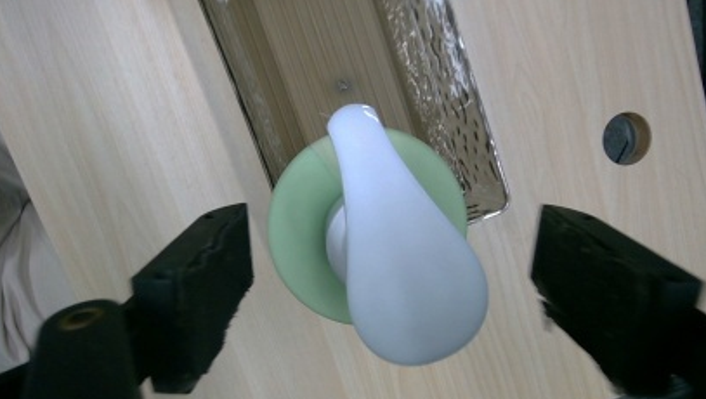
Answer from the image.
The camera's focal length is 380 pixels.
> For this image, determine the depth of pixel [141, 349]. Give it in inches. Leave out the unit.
2.6
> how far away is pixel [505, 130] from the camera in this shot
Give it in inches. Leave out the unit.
13.3
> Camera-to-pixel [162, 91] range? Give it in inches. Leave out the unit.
12.3
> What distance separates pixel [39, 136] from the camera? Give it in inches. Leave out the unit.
12.2
